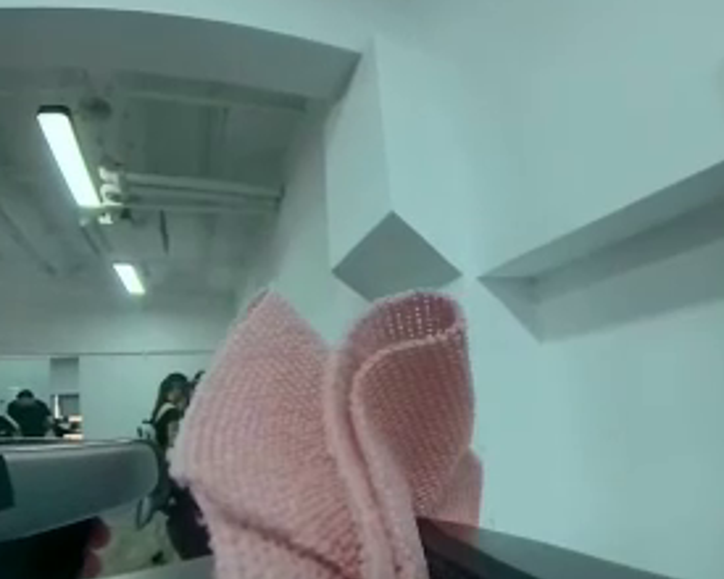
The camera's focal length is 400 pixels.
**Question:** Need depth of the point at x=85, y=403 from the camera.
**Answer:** Depth: 487.5 cm.

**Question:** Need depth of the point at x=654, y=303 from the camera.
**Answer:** Depth: 58.6 cm.

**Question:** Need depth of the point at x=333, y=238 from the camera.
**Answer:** Depth: 114.3 cm.

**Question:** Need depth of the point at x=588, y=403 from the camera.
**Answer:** Depth: 70.3 cm.

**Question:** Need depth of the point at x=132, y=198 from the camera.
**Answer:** Depth: 272.2 cm.

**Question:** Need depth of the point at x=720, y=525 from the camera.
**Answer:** Depth: 41.9 cm.

